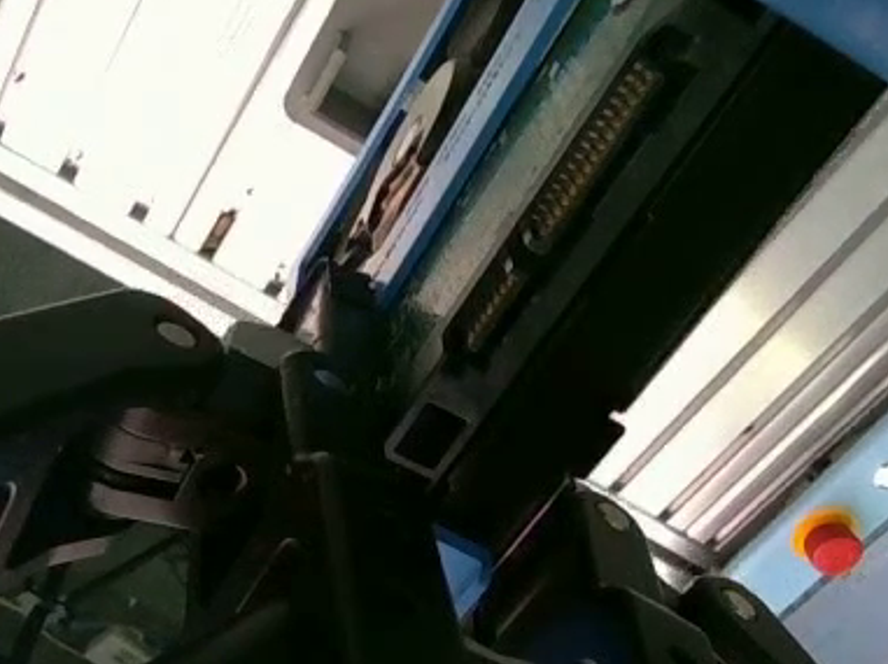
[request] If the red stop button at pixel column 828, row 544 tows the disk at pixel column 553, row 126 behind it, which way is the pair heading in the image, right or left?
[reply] right
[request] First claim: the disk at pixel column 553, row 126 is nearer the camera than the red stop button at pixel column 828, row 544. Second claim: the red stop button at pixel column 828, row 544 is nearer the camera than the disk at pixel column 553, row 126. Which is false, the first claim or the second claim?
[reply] the second claim
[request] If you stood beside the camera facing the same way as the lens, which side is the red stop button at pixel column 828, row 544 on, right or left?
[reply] right
